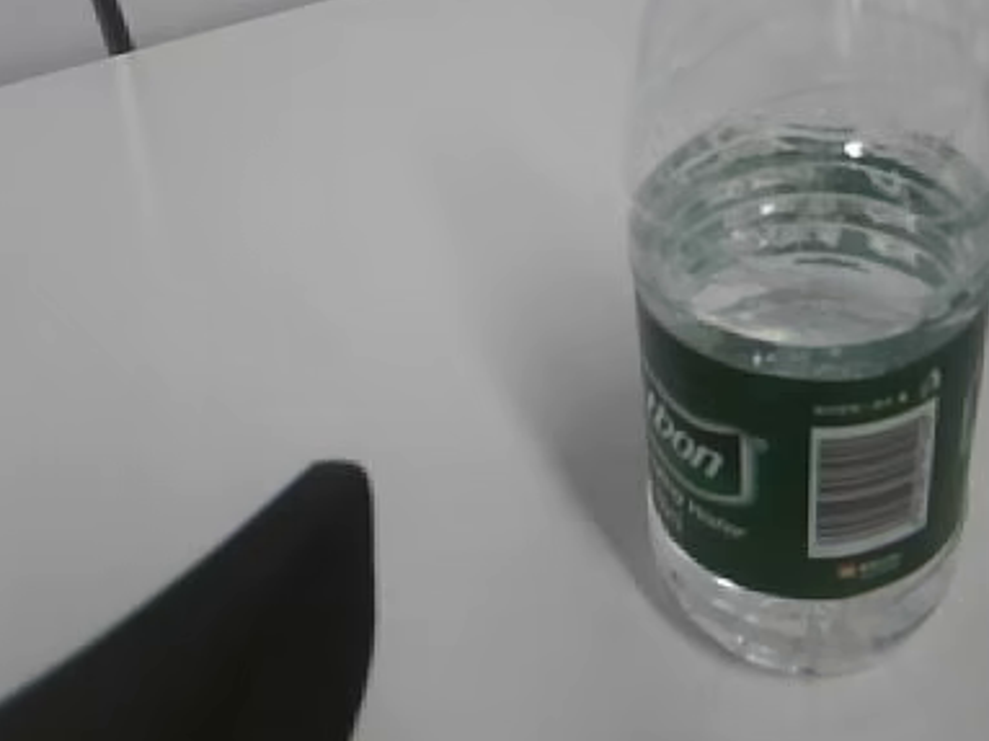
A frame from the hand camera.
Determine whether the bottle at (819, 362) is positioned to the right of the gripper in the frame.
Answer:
yes
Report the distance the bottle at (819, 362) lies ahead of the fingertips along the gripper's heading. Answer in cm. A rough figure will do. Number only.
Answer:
6
